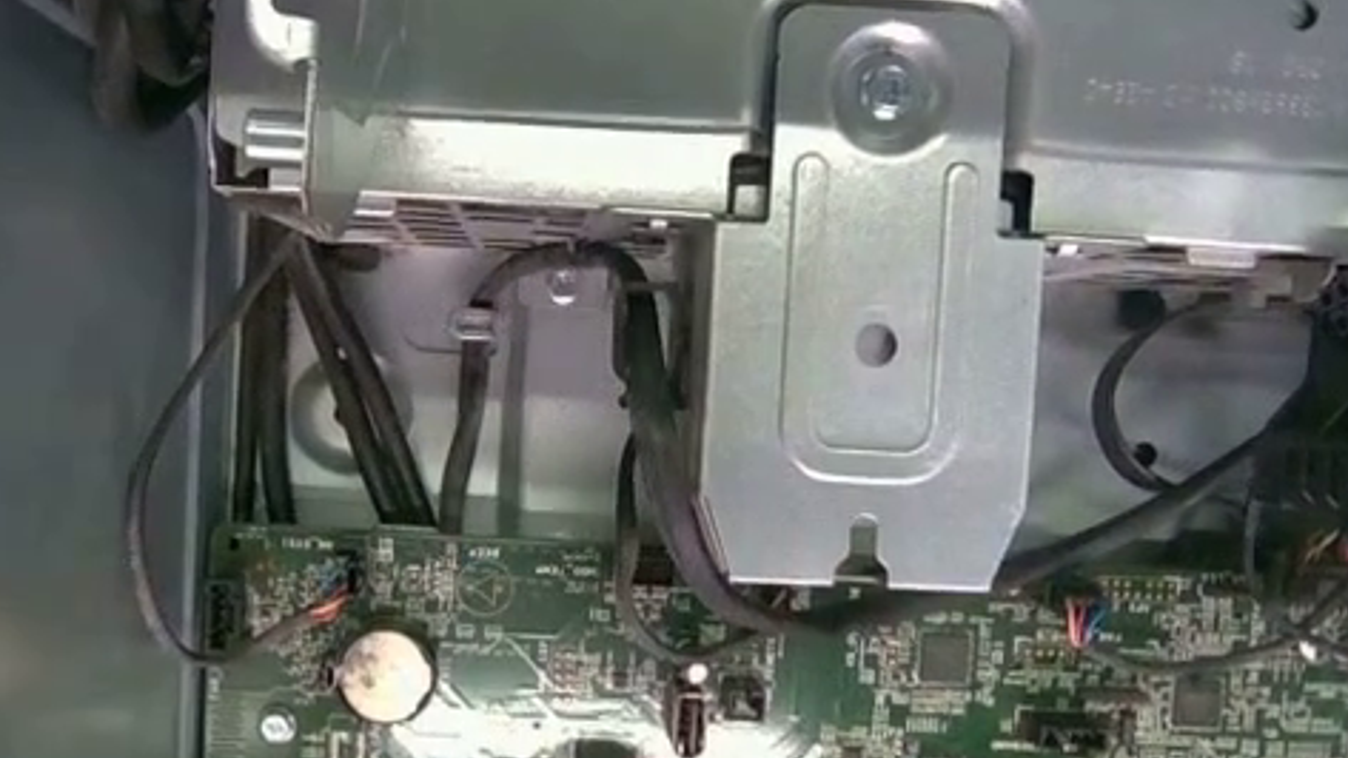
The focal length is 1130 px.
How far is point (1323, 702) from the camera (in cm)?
25.4
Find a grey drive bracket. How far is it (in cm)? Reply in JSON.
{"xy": [870, 354], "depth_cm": 16.5}
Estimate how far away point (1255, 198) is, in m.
0.17
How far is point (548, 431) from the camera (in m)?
0.26
